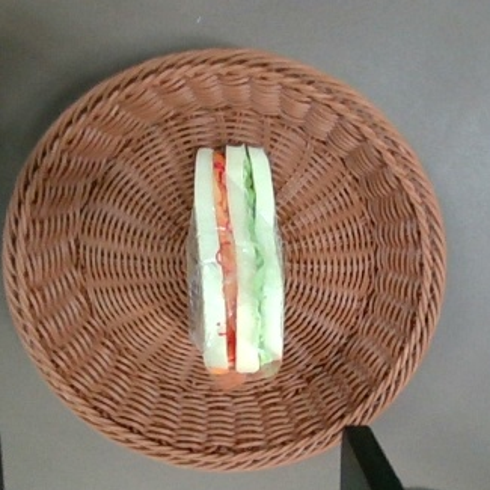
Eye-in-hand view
<question>Identify the sandwich and give its position relative to the camera as x, y, z in m, using the axes x right, y up, z forward.</question>
<answer>(-0.012, -0.014, 0.345)</answer>
